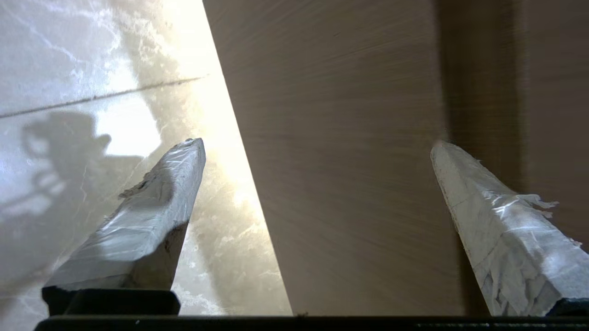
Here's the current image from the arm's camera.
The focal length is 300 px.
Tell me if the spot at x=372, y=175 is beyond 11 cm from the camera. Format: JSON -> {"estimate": true}
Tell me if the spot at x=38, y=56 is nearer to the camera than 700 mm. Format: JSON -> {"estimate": true}
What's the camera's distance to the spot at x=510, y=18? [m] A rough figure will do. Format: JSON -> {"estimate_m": 0.11}
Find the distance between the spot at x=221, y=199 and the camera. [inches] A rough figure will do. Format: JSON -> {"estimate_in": 22}
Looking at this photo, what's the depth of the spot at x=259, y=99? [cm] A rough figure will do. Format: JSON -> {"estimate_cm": 27}
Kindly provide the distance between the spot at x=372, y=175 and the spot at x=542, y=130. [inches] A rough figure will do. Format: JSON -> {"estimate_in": 3}
